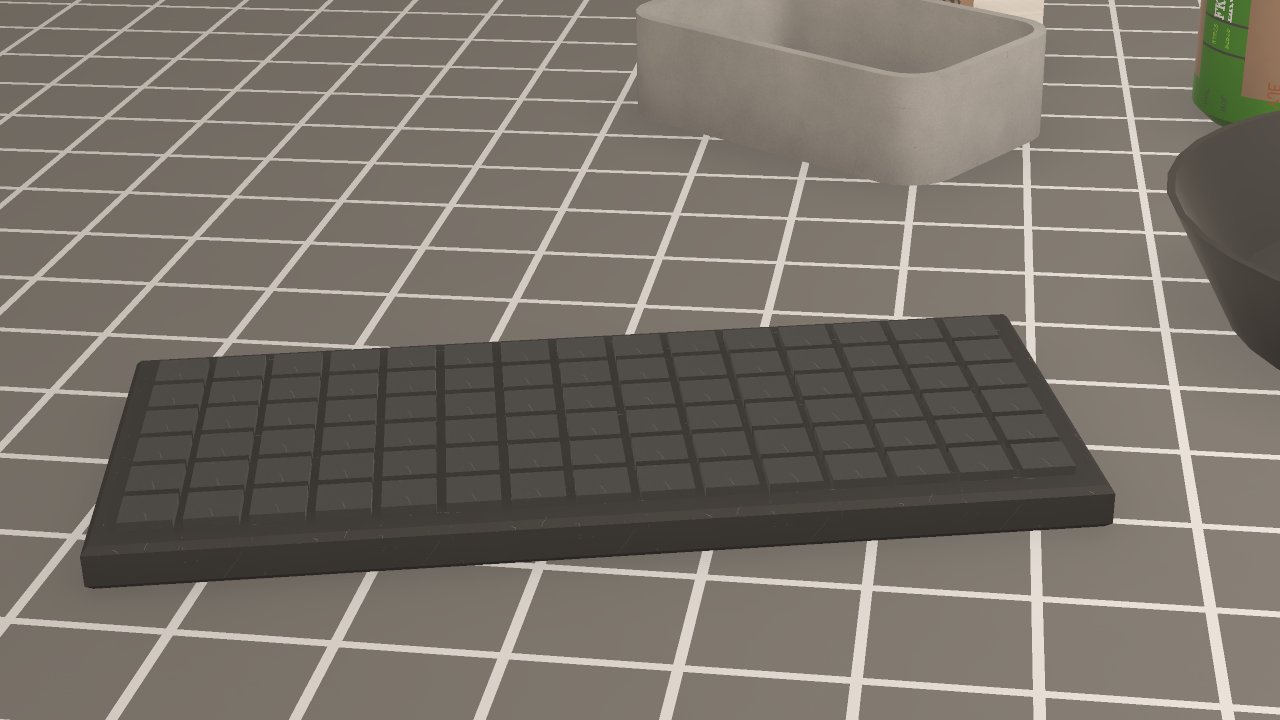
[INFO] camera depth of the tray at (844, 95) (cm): 90
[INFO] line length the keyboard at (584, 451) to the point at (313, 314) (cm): 18
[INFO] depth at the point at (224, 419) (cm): 67
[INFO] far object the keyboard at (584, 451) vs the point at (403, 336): point at (403, 336)
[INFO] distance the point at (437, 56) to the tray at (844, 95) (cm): 27
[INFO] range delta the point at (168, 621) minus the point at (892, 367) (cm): -10
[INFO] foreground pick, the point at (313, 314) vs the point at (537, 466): point at (537, 466)
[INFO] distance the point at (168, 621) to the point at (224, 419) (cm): 9
